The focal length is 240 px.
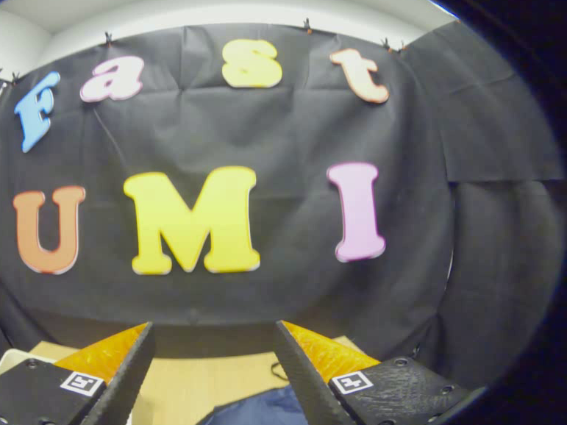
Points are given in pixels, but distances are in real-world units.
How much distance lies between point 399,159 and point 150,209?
0.756 meters

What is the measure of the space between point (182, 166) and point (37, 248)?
524 millimetres

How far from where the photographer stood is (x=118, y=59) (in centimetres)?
52.0

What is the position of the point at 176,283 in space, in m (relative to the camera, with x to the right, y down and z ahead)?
(-0.252, 0.197, 0.507)

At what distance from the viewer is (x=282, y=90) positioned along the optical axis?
66.2 cm

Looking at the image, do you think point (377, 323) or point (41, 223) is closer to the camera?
point (41, 223)

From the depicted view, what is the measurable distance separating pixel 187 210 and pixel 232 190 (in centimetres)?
12.8

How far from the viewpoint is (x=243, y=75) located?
63.3cm

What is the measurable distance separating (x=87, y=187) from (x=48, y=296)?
0.394m

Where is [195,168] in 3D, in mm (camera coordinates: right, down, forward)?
(-223, -134, 577)

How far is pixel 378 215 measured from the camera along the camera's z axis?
63.2 centimetres

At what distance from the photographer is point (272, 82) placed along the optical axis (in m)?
0.656

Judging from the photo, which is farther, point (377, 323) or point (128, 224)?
point (377, 323)

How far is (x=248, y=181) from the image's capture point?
603 millimetres

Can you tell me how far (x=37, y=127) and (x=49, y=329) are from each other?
78.9 cm

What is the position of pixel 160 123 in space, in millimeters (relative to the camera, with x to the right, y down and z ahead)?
(-327, -297, 564)

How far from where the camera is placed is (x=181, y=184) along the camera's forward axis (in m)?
0.561

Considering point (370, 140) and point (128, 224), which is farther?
point (370, 140)

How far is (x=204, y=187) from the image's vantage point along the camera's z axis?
0.572 metres

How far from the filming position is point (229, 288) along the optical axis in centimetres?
53.7

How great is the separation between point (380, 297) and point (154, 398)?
2.220 feet
